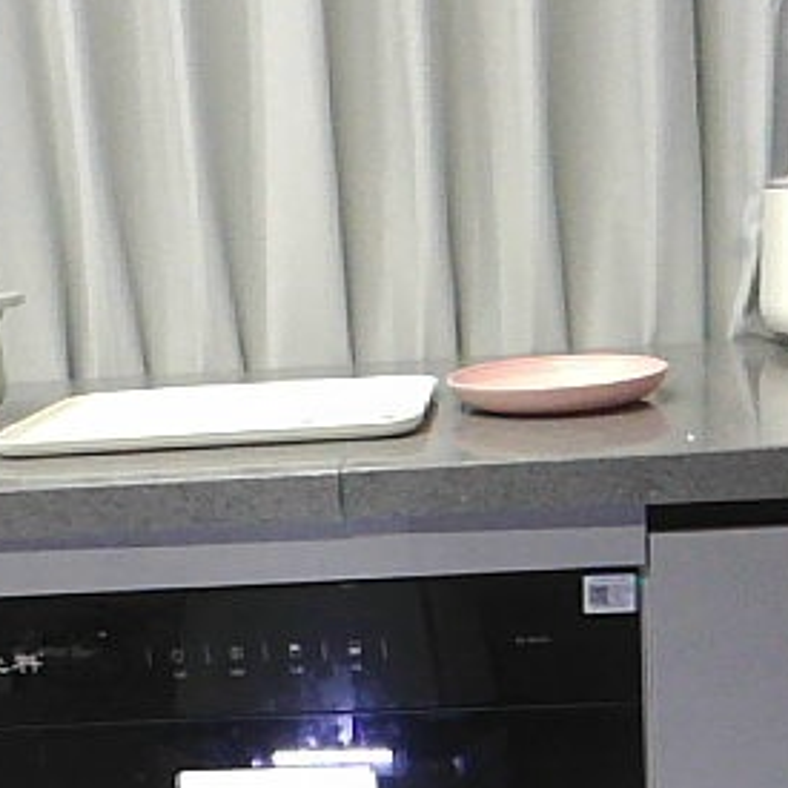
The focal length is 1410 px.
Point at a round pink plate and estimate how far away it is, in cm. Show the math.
Pixel: (557, 385)
Opposite edges: (457, 389), (660, 379)
Span in the image = sqrt((660 - 457)**2 + (389 - 379)**2) = 203 px
True span ~ 18.4 cm
Distance = focal length * true span / span in the image = 1410 * 18.4 / 203 = 127.8 cm
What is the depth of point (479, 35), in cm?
156.0
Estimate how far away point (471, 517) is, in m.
1.050
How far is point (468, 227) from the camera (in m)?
1.620
